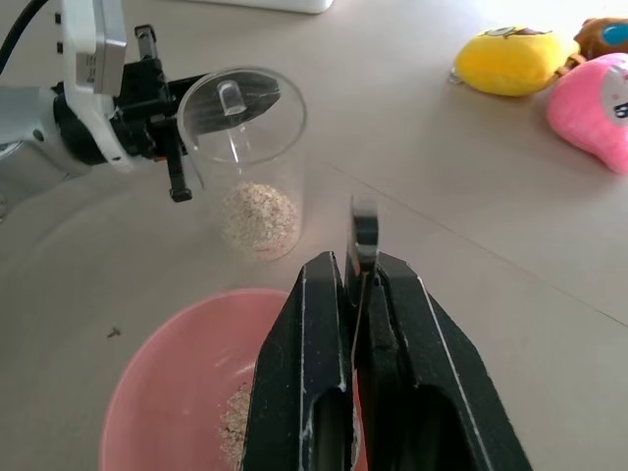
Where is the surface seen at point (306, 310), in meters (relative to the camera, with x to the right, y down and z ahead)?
(0.000, 0.013, 0.069)

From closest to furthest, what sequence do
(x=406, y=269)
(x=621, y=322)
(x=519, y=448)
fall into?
(x=519, y=448), (x=406, y=269), (x=621, y=322)

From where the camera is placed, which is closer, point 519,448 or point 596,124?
point 519,448

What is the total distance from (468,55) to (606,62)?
0.104 meters

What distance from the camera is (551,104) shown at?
31.8cm

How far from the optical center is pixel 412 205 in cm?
29.5

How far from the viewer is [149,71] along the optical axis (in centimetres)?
22.4

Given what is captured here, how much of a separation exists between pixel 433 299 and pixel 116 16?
0.189m

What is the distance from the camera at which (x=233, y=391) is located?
226mm

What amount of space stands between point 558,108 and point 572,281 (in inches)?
5.80

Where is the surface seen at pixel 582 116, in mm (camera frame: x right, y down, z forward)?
(216, -94, 300)

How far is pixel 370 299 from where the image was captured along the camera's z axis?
0.069 m

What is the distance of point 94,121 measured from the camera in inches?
8.14

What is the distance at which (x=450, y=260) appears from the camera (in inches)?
10.63

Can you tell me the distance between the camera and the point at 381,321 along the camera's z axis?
68mm

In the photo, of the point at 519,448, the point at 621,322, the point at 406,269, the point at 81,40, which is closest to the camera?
the point at 519,448

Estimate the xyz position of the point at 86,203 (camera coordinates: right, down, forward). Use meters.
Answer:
(-0.177, -0.025, 0.307)

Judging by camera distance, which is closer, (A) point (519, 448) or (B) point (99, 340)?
(A) point (519, 448)

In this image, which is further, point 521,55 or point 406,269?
point 521,55

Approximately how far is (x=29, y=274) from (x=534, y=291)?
0.353 m

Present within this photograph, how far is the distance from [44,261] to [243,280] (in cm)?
15.0

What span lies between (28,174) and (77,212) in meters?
0.085

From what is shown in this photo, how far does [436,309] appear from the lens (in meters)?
0.069
